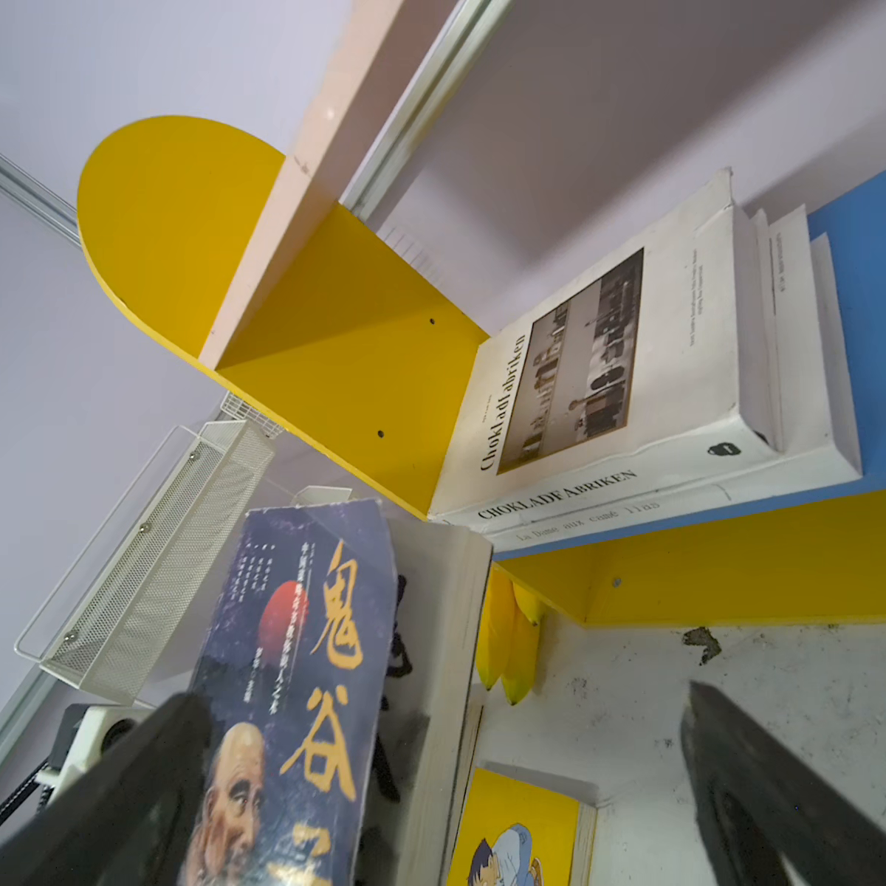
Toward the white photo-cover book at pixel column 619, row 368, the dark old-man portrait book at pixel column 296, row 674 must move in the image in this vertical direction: up.
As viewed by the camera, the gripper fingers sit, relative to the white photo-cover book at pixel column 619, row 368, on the left.
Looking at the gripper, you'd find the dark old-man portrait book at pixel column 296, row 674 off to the left in this shot.
